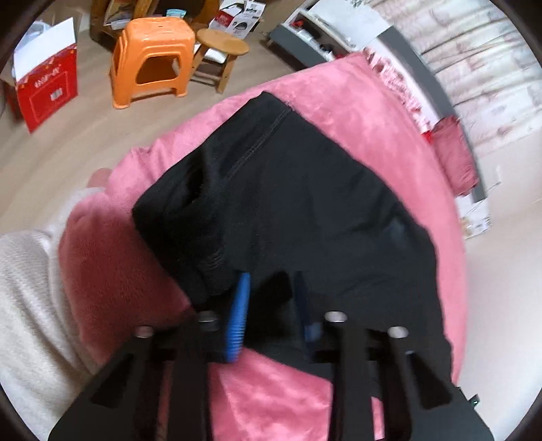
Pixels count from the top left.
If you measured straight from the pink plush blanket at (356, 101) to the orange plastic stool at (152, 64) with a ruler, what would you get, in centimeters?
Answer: Around 76.2 centimeters, point to point.
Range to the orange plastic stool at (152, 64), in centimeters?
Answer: Somewhere near 53.1 centimeters.
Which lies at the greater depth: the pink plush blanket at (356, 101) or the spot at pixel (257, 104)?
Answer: The pink plush blanket at (356, 101) sits farther back.
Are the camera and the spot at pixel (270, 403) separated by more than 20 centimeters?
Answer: No.
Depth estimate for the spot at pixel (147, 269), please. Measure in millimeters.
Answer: Estimated at 97 millimeters.
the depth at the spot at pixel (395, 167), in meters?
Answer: Approximately 0.380 meters.
